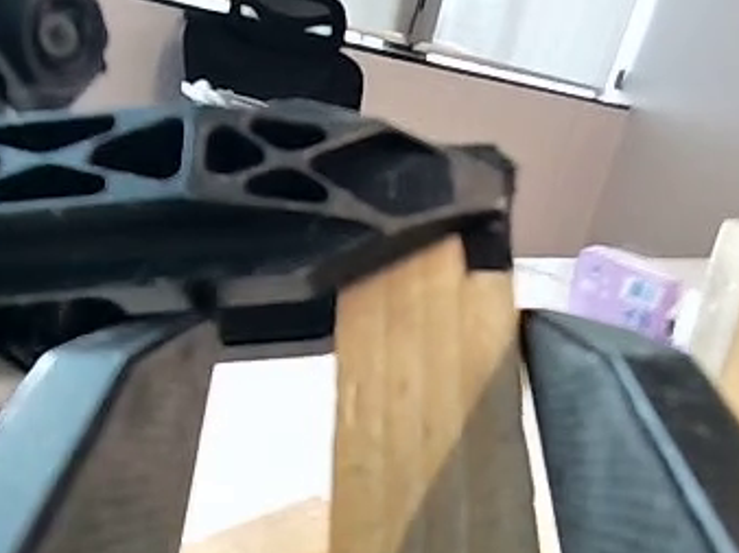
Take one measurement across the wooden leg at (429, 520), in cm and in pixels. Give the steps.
Physical size ≈ 2.7 cm
Edge pixels: (337, 520), (534, 520)
Apparent size = 534 - 337 = 197 px
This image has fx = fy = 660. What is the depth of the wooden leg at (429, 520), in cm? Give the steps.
Depth = focal length · physical size / apparent size = 660 · 2.7 / 197 = 9.0 cm
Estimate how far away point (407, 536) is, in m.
0.09
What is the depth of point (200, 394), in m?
0.09
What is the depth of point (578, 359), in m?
0.08
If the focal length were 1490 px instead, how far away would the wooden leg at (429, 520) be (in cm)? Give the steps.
Depth = focal length · physical size / apparent size = 1490 · 2.7 / 197 = 20.4 cm
